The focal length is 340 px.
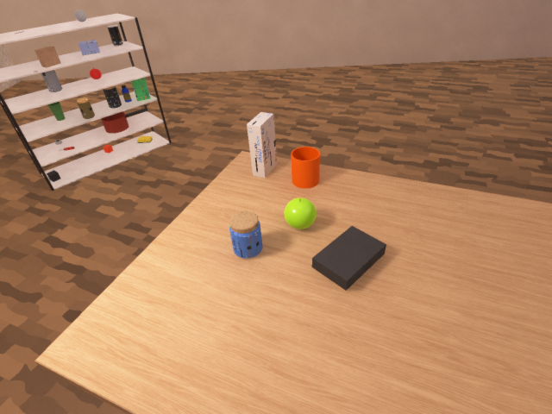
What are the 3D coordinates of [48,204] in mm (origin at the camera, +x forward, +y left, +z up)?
(2164, 1427, 14)

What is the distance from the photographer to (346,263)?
74.9 cm

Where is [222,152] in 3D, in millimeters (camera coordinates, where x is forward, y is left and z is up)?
(2567, 395, 408)

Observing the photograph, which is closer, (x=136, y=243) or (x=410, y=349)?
(x=410, y=349)

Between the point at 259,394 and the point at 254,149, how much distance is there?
0.672 metres

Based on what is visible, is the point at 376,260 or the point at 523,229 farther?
the point at 523,229

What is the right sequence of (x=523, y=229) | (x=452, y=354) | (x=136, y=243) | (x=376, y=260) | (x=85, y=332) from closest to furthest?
(x=452, y=354) → (x=85, y=332) → (x=376, y=260) → (x=523, y=229) → (x=136, y=243)

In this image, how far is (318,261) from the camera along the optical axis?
75.7 cm

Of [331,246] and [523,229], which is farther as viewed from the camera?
[523,229]

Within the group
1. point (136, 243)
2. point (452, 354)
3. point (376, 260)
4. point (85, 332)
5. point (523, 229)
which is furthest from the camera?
point (136, 243)

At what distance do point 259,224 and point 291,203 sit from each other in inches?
4.45

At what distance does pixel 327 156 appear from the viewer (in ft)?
7.977

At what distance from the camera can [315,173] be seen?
3.313 feet

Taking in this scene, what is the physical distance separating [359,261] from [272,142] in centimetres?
49.9

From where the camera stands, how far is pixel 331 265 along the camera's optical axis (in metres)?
0.747

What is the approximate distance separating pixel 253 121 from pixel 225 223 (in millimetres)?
314

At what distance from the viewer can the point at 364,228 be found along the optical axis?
2.892 feet

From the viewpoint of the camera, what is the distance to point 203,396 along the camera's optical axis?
580 millimetres

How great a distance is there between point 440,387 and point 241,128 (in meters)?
2.555

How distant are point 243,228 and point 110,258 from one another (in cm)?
128.2

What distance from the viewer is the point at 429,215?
0.906 meters

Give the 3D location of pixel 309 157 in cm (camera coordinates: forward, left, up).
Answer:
(105.5, -10.2, 15.2)

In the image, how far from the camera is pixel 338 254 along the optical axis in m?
0.772
